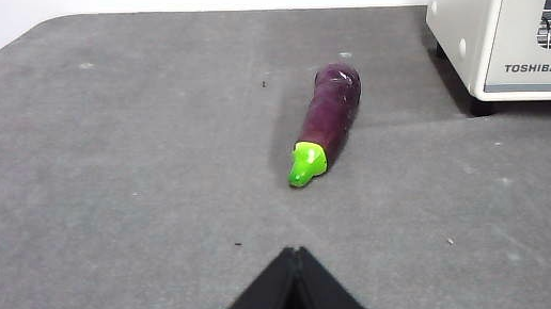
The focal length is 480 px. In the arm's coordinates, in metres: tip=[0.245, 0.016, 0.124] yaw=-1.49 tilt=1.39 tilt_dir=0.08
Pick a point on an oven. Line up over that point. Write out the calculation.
Oven: at (526, 1)
Where the gripper would land: below the image
Gap right in the image ≈ 0.174 m
Gap up in the image ≈ 0.283 m
Image right, in the arm's axes = (cos(yaw), sin(yaw)) = (cos(-1.49), sin(-1.49)) = (0.081, -0.997)
Image up, in the arm's axes = (-sin(yaw), cos(yaw)) = (0.997, 0.081)
Move = gap right × image right + gap up × image up = 0.174 × (0.081, -0.997) + 0.283 × (0.997, 0.081) = (0.296, -0.151) m
Target = tip + move = (0.245, 0.016) + (0.296, -0.151) = (0.541, -0.135) m
Length of the move = √(0.296² + (-0.151)²) = 0.332 m
Lined up to begin with (within 0.02 m)? 0.332 ≥ 0.02, so no
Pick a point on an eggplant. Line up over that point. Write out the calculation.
Eggplant: at (327, 120)
Where the gripper would land: below the image
Gap right in the image ≈ 0.026 m
Gap up in the image ≈ 0.255 m
Image right, in the arm's axes = (cos(yaw), sin(yaw)) = (cos(-1.49), sin(-1.49)) = (0.081, -0.997)
Image up, in the arm's axes = (-sin(yaw), cos(yaw)) = (0.997, 0.081)
Move = gap right × image right + gap up × image up = 0.026 × (0.081, -0.997) + 0.255 × (0.997, 0.081) = (0.256, -0.005) m
Target = tip + move = (0.245, 0.016) + (0.256, -0.005) = (0.501, 0.011) m
Length of the move = √(0.256² + (-0.005)²) = 0.256 m
Lined up to begin with (within 0.02 m)? 0.256 ≥ 0.02, so no
